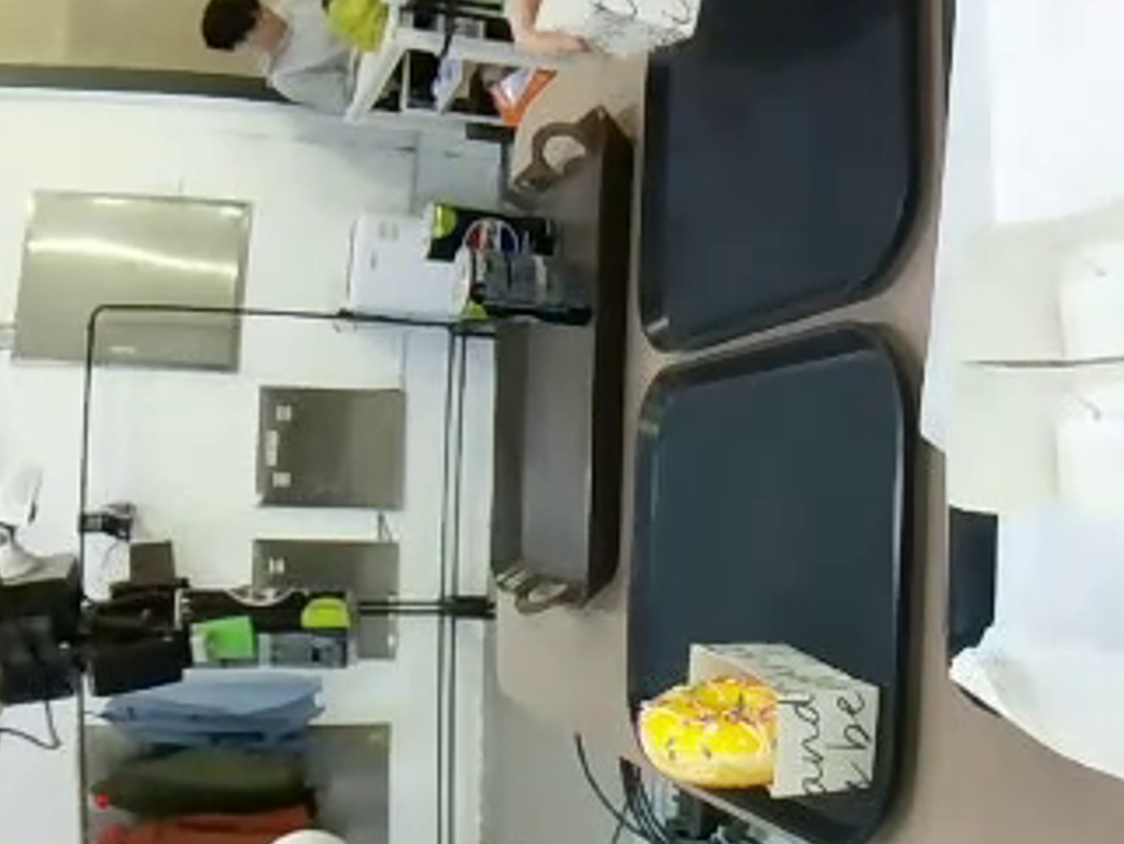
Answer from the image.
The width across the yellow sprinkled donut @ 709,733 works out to 5.3 cm.
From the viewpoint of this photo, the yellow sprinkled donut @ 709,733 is 63.2 cm away.
